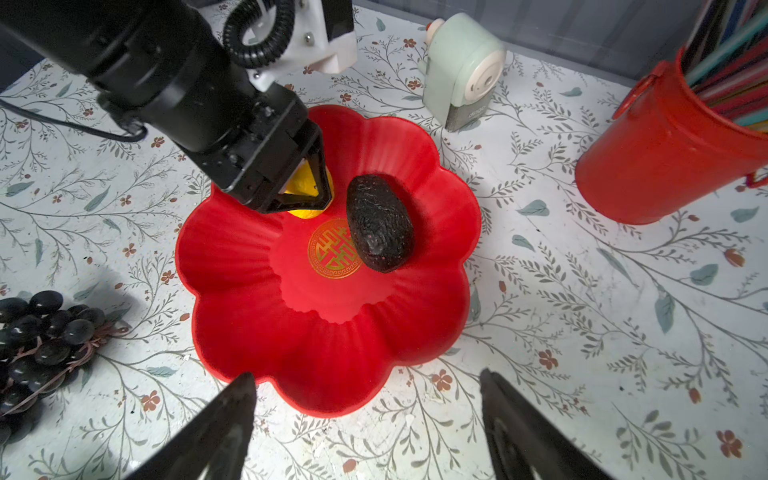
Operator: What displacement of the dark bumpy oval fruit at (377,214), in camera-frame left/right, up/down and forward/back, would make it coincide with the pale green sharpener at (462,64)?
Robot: Right 8.0 centimeters, up 13.2 centimeters, forward 2.7 centimeters
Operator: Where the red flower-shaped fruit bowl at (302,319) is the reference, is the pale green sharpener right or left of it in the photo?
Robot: Right
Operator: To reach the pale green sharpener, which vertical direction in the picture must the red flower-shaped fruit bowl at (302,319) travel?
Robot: Up
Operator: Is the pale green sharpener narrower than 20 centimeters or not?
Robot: Yep
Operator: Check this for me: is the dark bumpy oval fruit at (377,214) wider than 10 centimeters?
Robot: Nope
